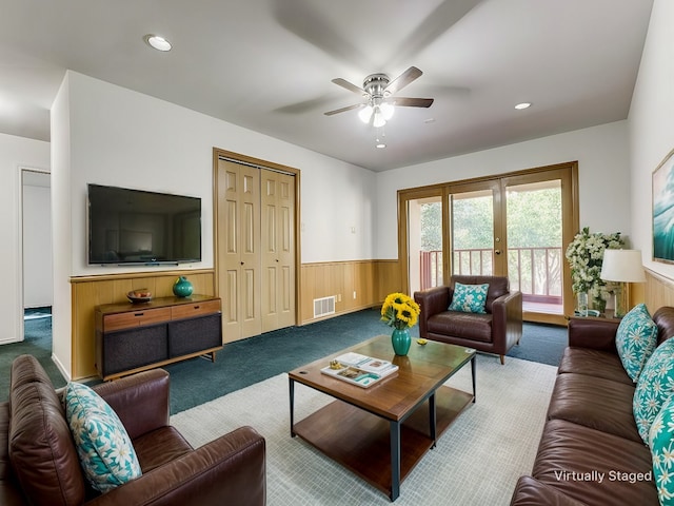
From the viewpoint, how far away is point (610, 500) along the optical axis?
948mm

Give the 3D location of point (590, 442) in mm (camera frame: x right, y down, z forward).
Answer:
(976, 728, 1232)

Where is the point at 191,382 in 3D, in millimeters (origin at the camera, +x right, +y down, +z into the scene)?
(-1280, 1132, 2807)

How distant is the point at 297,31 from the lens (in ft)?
7.54

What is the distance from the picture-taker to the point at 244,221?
13.6 ft

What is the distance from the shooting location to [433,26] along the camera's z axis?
2.26m

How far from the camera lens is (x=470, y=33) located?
7.63 ft

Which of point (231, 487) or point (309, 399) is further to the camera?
point (309, 399)

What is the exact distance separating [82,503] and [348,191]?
5301 mm

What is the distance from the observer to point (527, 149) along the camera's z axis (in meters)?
4.67

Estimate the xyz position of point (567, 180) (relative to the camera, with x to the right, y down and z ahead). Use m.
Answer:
(3.16, -0.99, 4.40)

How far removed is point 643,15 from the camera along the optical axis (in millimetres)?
2162

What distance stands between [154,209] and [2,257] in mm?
2633

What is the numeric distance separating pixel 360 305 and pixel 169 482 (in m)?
5.21

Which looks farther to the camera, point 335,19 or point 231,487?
point 335,19

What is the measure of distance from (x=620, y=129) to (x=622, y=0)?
103 inches

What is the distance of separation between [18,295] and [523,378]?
5.96 meters

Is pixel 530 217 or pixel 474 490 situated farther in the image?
pixel 530 217

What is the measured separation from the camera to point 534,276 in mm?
4941

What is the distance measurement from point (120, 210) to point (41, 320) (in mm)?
3992

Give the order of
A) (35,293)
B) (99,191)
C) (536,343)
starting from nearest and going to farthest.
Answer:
(99,191) → (536,343) → (35,293)

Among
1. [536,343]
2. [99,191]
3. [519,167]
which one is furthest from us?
[519,167]

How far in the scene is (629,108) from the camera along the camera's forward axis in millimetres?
3588
